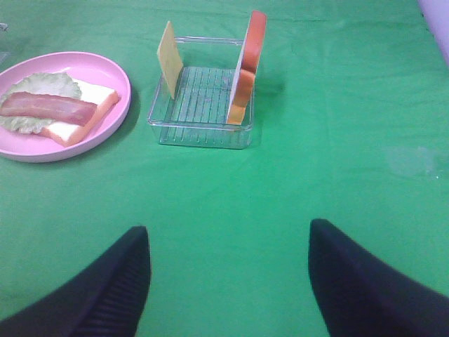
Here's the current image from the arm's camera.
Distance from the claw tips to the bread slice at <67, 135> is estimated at 385mm.
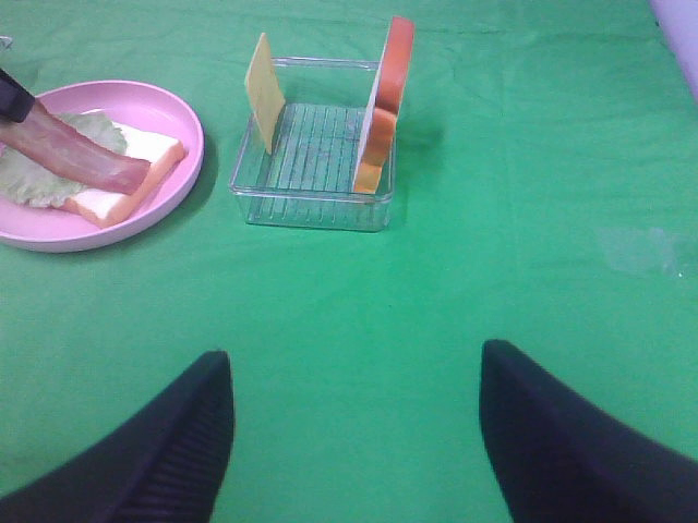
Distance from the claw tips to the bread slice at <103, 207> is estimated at 388mm.
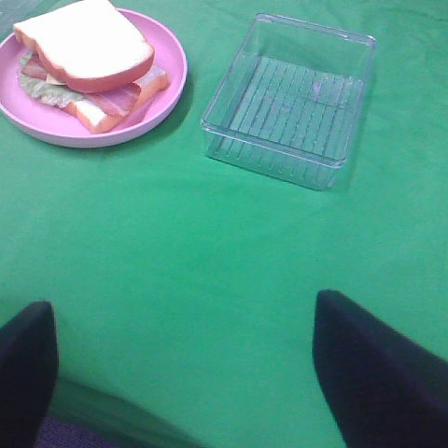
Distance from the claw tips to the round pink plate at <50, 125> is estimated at 395mm.
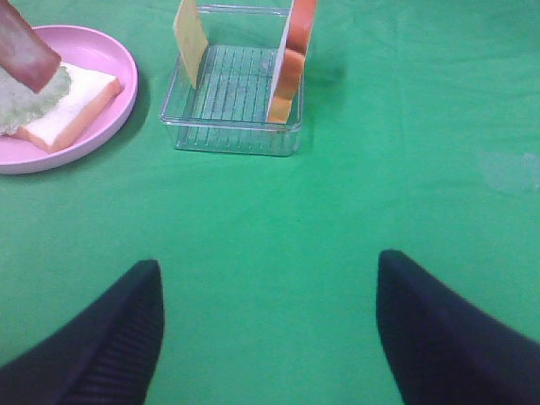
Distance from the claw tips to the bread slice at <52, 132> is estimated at 389mm.
